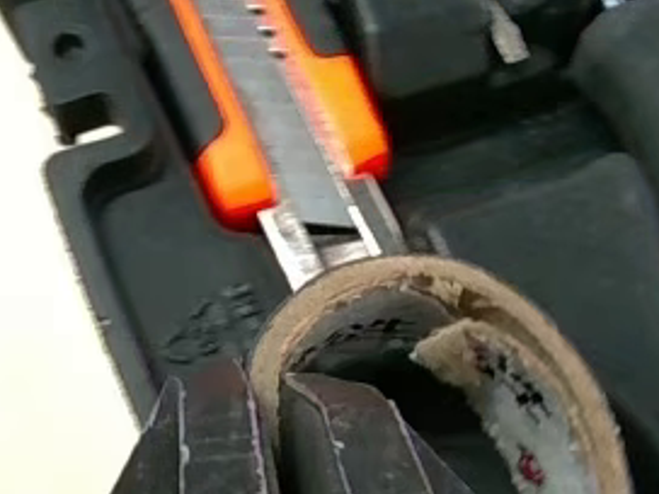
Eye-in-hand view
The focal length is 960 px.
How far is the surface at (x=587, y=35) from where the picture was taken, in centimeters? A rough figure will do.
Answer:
17 cm.
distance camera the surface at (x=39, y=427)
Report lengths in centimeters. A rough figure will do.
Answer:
14 cm.
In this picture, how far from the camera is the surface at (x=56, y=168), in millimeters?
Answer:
137 mm.
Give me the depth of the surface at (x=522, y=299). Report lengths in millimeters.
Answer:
126 mm.
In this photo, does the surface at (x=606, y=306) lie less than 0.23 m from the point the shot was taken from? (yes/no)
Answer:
Yes.
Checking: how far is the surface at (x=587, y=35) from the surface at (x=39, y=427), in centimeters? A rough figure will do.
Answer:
11 cm.
